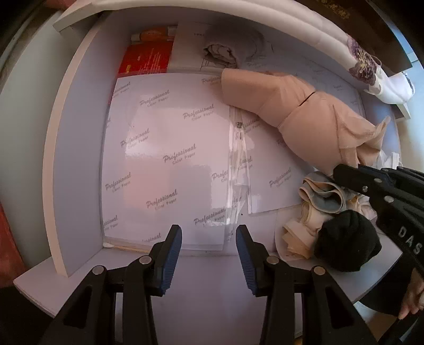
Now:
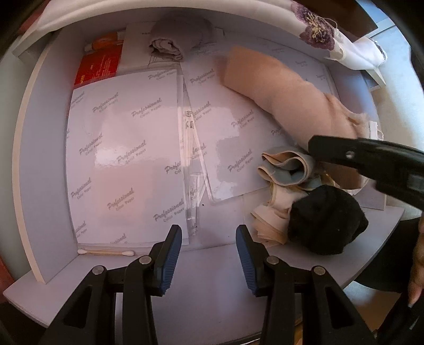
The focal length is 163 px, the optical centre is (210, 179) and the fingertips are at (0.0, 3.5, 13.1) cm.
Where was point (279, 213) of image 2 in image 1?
[310, 231]
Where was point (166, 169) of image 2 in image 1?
[213, 176]
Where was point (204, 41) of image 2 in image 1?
[256, 54]
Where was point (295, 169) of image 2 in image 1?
[329, 197]
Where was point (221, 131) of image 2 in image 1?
[267, 146]
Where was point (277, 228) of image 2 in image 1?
[306, 243]
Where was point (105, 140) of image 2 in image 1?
[151, 137]
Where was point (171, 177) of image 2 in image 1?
[216, 184]
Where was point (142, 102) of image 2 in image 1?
[194, 105]
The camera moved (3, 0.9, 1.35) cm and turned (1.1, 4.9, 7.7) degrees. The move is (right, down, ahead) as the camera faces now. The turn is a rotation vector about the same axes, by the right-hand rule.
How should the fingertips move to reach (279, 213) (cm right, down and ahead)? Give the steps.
In image 1: (310, 231)
Lens distortion: too large to triangulate
Depth by eye ≈ 14.6 cm
Right of the camera ≈ 6.7 cm
Down from the camera ≈ 3.3 cm
From the fingertips = (right, down, depth) − fingertips = (6.7, 3.3, 14.6) − (0.0, 3.5, 13.1) = (6.7, -0.2, 1.5) cm
Between the fingers? no
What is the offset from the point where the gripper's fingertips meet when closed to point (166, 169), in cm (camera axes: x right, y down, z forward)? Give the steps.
In image 1: (213, 176)
Lens distortion: small
With the camera's turn undone = (213, 176) rotated by (-1.1, -4.9, -7.7) degrees = (199, 180)
Shift in x = 199 − 166 = 33 px
Pixels from centre = 199 − 210 = -11 px
Depth = (focal length × move right − pixels from centre × move ahead) / shift = (163 × 3 − (-11) × 1.35) / 33 = (489 − (-14.85)) / 33 = 503.85 / 33 = 15.3 cm
Right of the camera = (x − centre x) × depth / focal length = (166 − 210) × 15.3 / 163 = -4.1 cm
Down from the camera = (y − centre y) × depth / focal length = (169 − 179) × 15.3 / 163 = -0.9 cm
From the fingertips = (right, down, depth) − fingertips = (-4.1, -0.9, 15.3) − (0.0, 3.5, 13.1) = (-4.1, -4.4, 2.2) cm
Between the fingers? no
